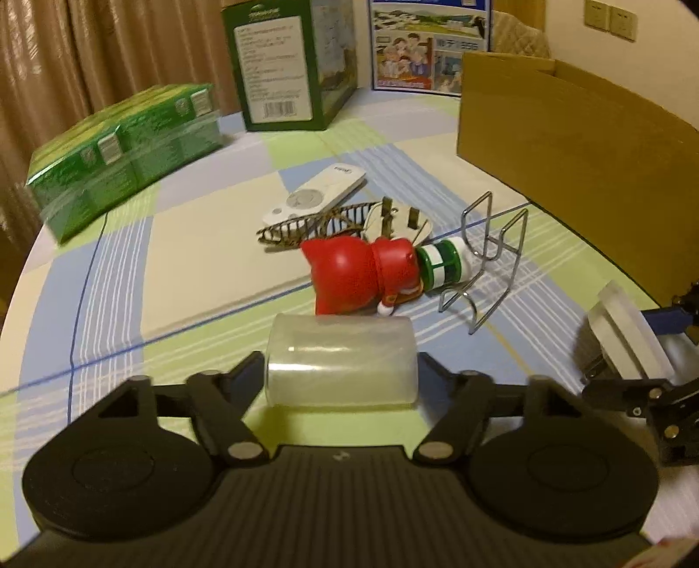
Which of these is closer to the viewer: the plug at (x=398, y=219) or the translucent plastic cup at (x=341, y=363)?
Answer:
The translucent plastic cup.
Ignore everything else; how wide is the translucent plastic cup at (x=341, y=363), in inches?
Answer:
Around 1.7 inches.
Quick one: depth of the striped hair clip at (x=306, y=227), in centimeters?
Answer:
Around 24.5 centimeters.
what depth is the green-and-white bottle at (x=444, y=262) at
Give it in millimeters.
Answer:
Around 197 millimeters.
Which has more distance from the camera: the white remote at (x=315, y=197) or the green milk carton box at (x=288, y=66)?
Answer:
The green milk carton box.
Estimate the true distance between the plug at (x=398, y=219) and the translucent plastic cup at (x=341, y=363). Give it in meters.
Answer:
Around 0.134 meters.
